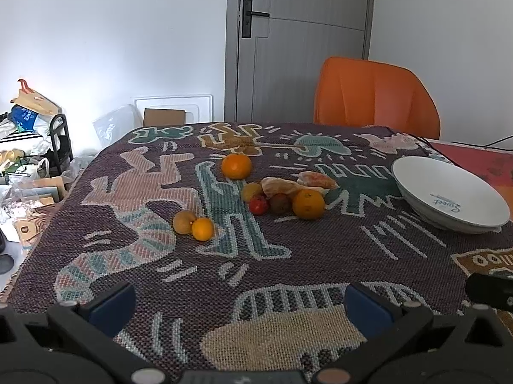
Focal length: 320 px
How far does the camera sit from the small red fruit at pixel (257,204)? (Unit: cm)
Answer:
About 37.8 cm
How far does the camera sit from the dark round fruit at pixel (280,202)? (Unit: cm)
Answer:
About 37.7 cm
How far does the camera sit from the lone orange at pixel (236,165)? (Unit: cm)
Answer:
About 44.5 cm
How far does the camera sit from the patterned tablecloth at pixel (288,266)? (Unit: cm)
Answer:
About 30.8 cm
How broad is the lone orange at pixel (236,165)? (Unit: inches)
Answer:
About 1.8 in
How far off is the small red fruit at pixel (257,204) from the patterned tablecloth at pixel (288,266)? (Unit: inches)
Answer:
About 3.8 in
